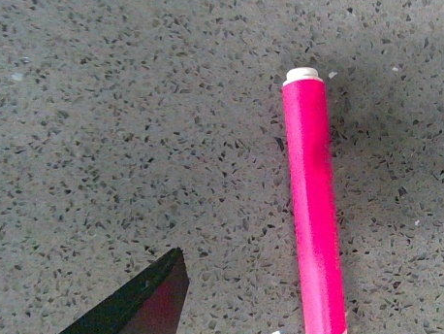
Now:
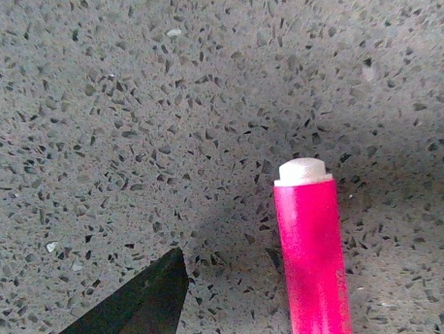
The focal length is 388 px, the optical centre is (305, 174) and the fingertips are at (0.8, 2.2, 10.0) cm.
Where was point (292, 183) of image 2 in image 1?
[296, 80]
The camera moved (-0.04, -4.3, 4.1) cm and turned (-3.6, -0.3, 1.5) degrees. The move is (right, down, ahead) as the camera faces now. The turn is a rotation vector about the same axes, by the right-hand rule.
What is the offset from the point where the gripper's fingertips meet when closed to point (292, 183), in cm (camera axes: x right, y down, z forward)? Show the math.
Same point in image 1: (296, 80)
Lens distortion: small
With the camera's turn undone = (296, 80) rotated by (3.6, 0.3, -1.5) degrees = (295, 54)
Parallax in y = 54 - 183 = -129 px
Pixels from centre = 54 - 174 = -120 px
Depth = (focal length × move down - pixels from centre × move ahead) / parallax = (388 × (-4.3) - (-120) × 4.1) / (-129) = (-1668.4 - (-492)) / (-129) = -1176.4 / (-129) = 9.1 cm
Right of the camera = (x - centre x) × depth / focal length = (292 - 305) × 9.1 / 388 = -0.3 cm
Down from the camera = (y - centre y) × depth / focal length = (183 - 174) × 9.1 / 388 = 0.2 cm
Offset = (right, down, depth) - fingertips = (-0.3, 0.2, 9.1) - (0.8, 2.2, 10.0) = (-1.1, -2.0, -0.9) cm
Between the fingers? no
